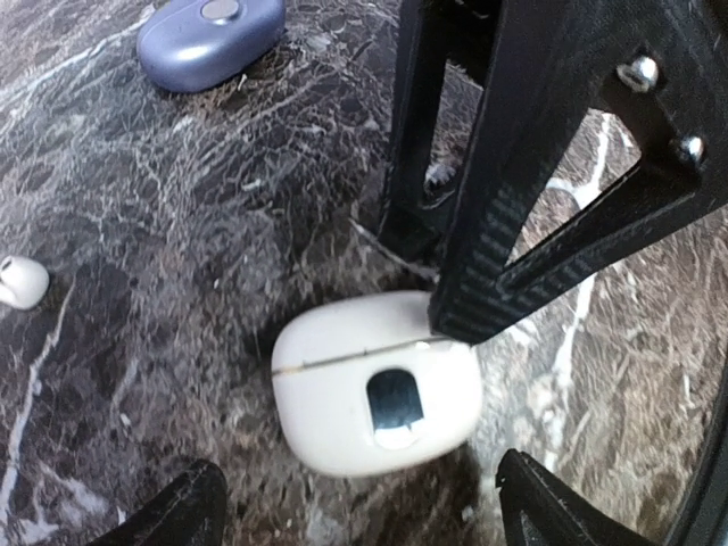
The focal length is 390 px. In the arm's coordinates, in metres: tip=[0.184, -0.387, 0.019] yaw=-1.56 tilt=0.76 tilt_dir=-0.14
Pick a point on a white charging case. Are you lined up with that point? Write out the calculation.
White charging case: at (380, 395)
Going straight down, the gripper lands at: (359, 475)
Offset right in the picture ≈ 0.002 m
Offset up in the picture ≈ 0.024 m
Picture right, in the arm's axes = (cos(yaw), sin(yaw)) = (cos(-1.56), sin(-1.56)) = (0.011, -1.000)
Picture up, in the arm's axes = (-sin(yaw), cos(yaw)) = (1.000, 0.011)
Move = offset right × picture right + offset up × picture up = 0.002 × (0.011, -1.000) + 0.024 × (1.000, 0.011) = (0.024, -0.002) m
New position = tip + move = (0.184, -0.387) + (0.024, -0.002) = (0.208, -0.389) m
Length of the move = √(0.024² + (-0.002)²) = 0.024 m
Lined up (within 0.02 m)? 0.024 ≥ 0.02, so no
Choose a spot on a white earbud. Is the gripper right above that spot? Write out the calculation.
White earbud: at (24, 278)
Going straight down, the gripper lands at: (359, 475)
Offset right in the picture ≈ -0.108 m
Offset up in the picture ≈ 0.052 m
Picture right, in the arm's axes = (cos(yaw), sin(yaw)) = (cos(-1.56), sin(-1.56)) = (0.011, -1.000)
Picture up, in the arm's axes = (-sin(yaw), cos(yaw)) = (1.000, 0.011)
Move = offset right × picture right + offset up × picture up = -0.108 × (0.011, -1.000) + 0.052 × (1.000, 0.011) = (0.051, 0.109) m
New position = tip + move = (0.184, -0.387) + (0.051, 0.109) = (0.235, -0.278) m
Length of the move = √(0.051² + 0.109²) = 0.120 m
Lined up (within 0.02 m)? 0.120 ≥ 0.02, so no
